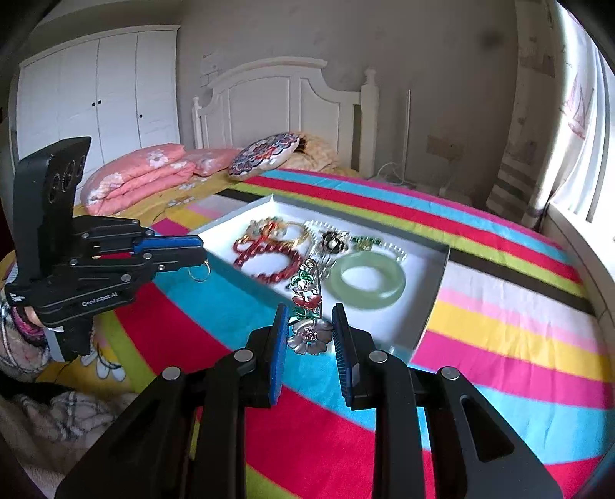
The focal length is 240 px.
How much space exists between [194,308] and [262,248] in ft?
0.373

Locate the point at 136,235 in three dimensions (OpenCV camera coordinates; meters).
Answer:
(-0.151, -0.017, 0.167)

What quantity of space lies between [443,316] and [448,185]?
1.026 meters

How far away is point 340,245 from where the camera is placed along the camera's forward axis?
0.943 ft

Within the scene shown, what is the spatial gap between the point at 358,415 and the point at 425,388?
10.3cm

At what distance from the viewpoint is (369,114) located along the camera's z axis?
0.994m

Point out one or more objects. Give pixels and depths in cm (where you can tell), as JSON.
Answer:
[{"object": "jade bangle", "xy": [366, 282]}, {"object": "flower brooch", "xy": [309, 307], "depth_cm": 12.0}, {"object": "tray", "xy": [431, 292]}]

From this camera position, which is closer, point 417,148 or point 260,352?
point 260,352

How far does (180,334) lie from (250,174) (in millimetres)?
931

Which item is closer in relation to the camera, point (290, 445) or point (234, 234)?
point (290, 445)

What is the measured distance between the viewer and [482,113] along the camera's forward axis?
708 millimetres

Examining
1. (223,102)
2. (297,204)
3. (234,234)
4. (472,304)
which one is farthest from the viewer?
(223,102)

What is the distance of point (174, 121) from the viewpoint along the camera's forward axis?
5.990 feet

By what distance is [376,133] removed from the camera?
3.455 ft

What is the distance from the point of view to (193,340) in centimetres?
19.0

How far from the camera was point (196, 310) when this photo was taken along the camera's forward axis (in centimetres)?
22.2

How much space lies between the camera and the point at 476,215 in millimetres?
411

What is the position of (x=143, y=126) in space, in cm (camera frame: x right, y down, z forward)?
(-156.5, -119.8, 157.8)
